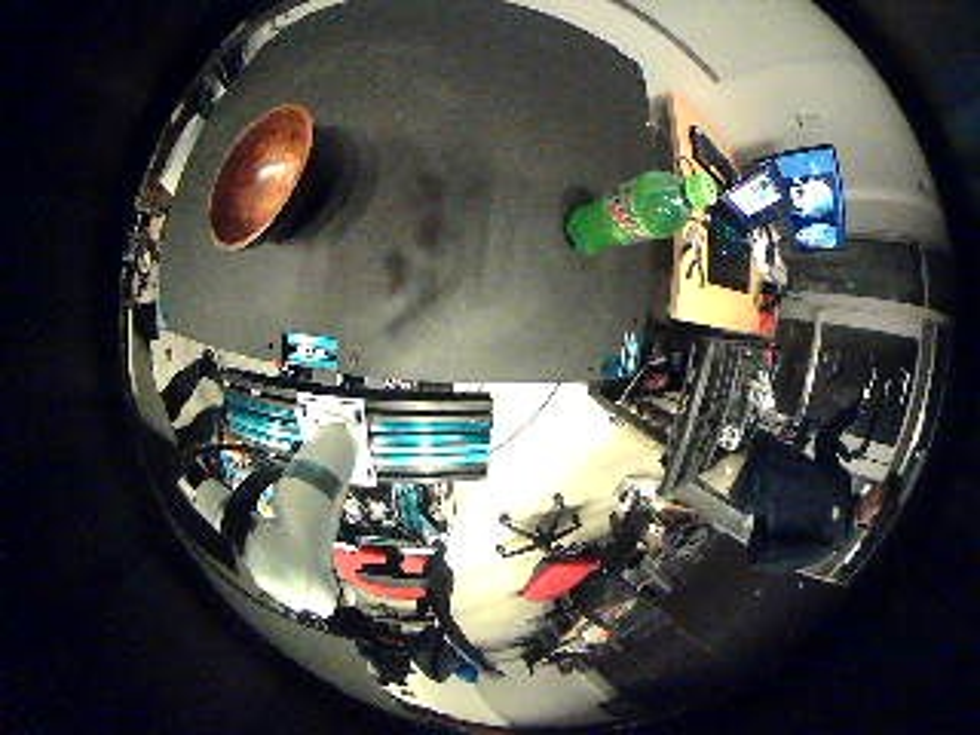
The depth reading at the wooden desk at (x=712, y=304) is 56.2 cm.
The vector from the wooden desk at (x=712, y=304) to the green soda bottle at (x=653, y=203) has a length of 55.0 cm.
